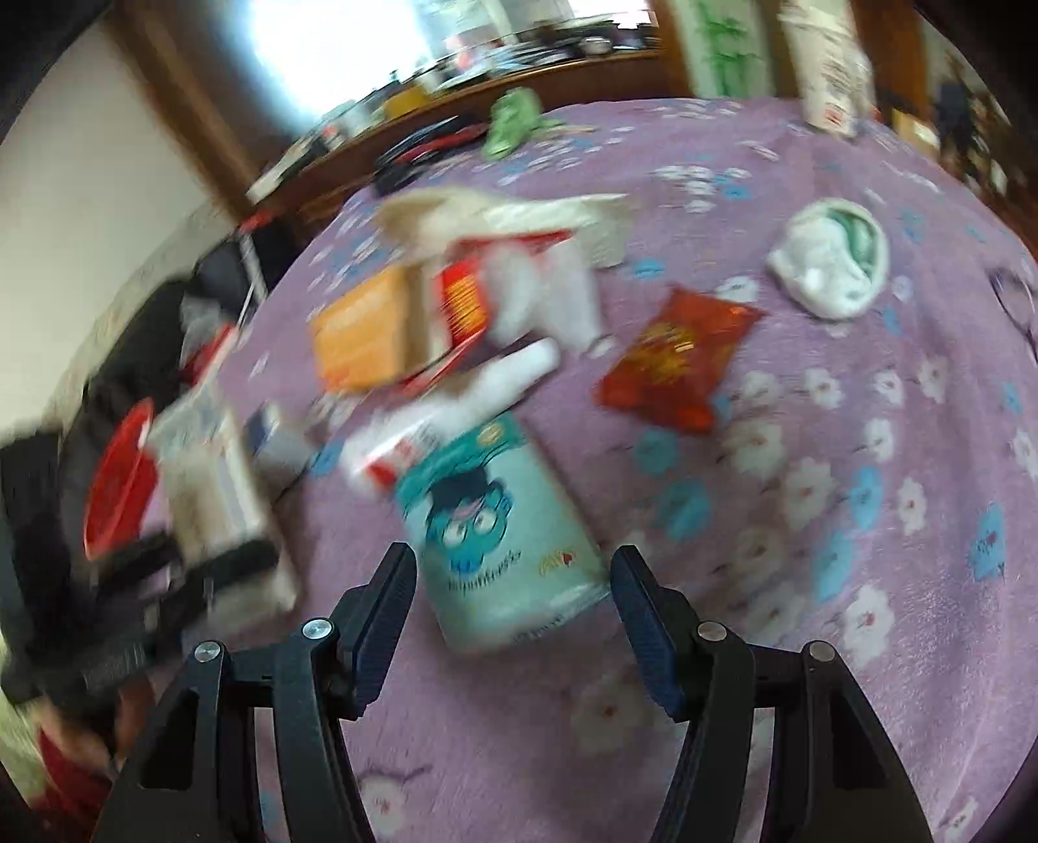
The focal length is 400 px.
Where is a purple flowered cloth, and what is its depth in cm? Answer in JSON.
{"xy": [834, 414], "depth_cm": 11.9}
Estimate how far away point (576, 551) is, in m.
0.111
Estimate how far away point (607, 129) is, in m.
0.369
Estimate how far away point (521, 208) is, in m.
0.155
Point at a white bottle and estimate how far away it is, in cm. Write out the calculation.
Pixel: (398, 440)
Opposite edges: (348, 479), (558, 347)
Span in pixels = sqrt((558 - 348)^2 + (479 - 347)^2) = 248 px
Physical span ≈ 10.3 cm
Depth = focal length * physical span / span in pixels = 400 * 10.3 / 248 = 16.6 cm
